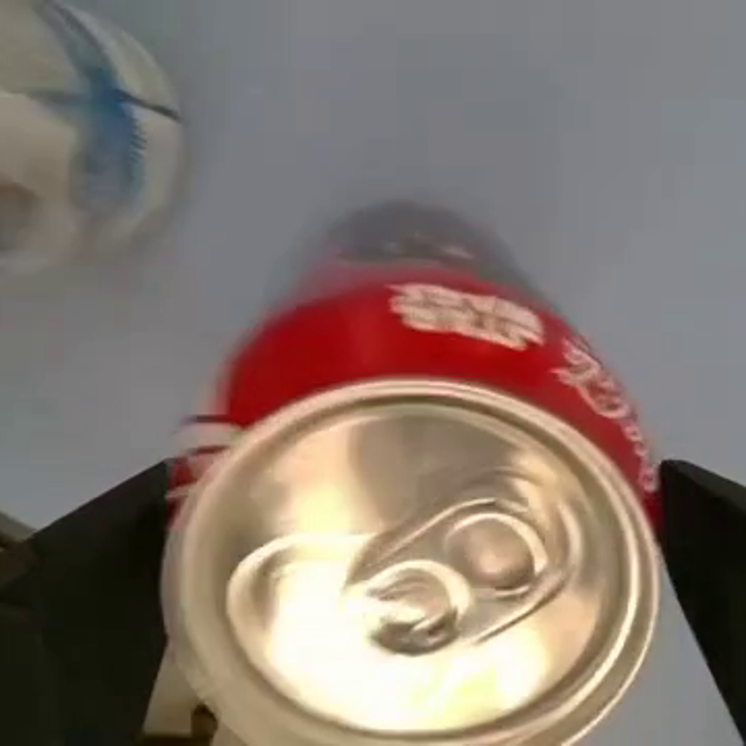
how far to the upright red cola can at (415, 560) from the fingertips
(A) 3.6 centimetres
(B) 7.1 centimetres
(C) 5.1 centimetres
A

